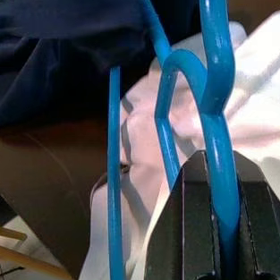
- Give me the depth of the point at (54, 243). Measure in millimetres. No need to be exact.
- 225 millimeters
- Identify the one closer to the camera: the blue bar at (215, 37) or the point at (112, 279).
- the blue bar at (215, 37)
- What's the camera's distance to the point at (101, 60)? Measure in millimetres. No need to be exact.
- 210 millimeters
